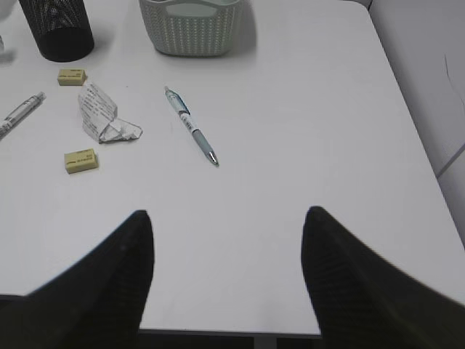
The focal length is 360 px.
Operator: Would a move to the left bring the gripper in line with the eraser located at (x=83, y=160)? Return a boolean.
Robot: True
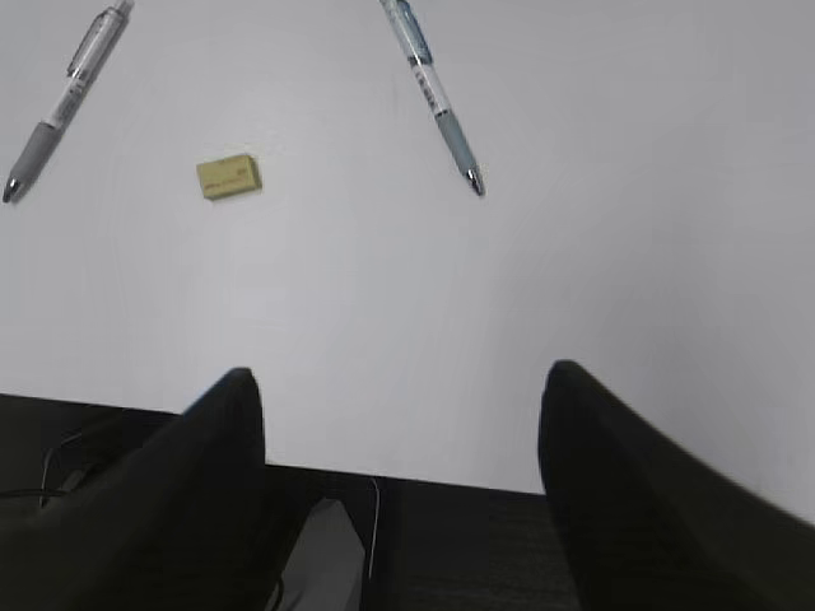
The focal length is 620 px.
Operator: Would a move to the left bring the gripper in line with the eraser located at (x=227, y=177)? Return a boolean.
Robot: True
